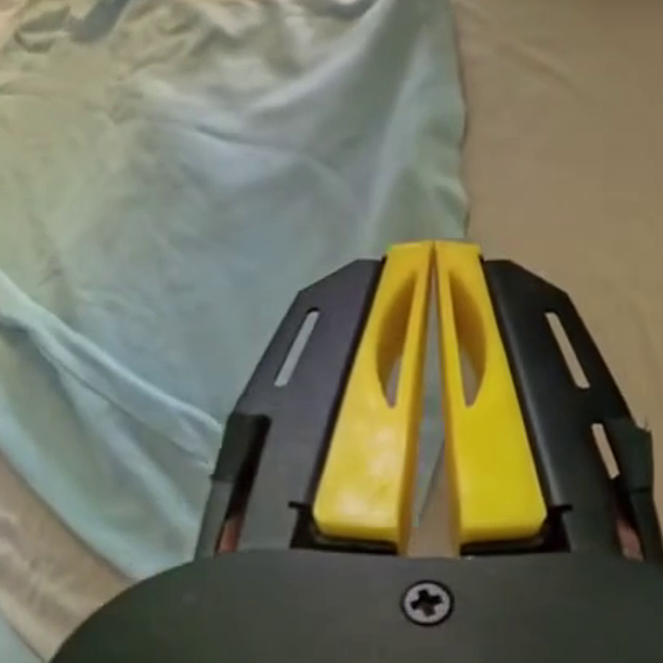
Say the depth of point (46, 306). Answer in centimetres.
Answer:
30.4 centimetres or so.
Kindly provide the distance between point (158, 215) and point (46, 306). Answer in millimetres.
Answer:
108 millimetres or so.
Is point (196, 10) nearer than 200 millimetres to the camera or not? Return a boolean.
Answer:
false
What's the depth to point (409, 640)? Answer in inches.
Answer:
Maybe 1.8 inches.
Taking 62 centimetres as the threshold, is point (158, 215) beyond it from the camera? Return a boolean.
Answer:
false
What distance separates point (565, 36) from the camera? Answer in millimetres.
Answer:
Looks like 247 millimetres.
